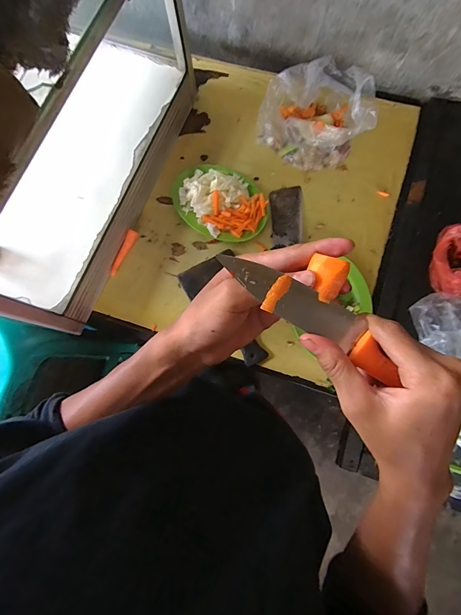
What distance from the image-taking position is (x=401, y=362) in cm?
20.5

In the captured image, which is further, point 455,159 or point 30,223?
point 455,159

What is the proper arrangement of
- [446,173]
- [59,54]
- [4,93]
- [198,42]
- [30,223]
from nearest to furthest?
[4,93]
[59,54]
[30,223]
[446,173]
[198,42]

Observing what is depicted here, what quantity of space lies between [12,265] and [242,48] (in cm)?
87.1

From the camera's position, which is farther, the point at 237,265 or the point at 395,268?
the point at 395,268

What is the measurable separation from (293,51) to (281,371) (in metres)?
0.864

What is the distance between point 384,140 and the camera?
0.857m

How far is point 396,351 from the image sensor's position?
0.208 m

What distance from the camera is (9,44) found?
0.420 meters

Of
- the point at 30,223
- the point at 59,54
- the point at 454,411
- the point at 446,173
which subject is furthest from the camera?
the point at 446,173

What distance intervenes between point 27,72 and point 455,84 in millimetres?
979

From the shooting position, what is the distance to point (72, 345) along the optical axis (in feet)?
2.441

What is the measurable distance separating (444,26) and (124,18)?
844 millimetres

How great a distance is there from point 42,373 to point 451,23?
3.925 ft

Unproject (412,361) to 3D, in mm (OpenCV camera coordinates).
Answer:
(114, 34, 200)

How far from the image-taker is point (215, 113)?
900 millimetres

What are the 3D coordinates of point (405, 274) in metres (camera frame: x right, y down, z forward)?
(0.411, -0.078, 0.751)

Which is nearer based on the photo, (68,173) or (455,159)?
(68,173)

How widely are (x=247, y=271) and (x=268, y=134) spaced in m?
0.757

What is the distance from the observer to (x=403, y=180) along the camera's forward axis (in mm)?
820

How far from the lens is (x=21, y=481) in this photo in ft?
0.616

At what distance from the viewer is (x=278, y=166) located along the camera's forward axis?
2.734 feet

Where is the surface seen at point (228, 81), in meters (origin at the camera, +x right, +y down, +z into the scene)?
(-0.006, -0.648, 0.916)
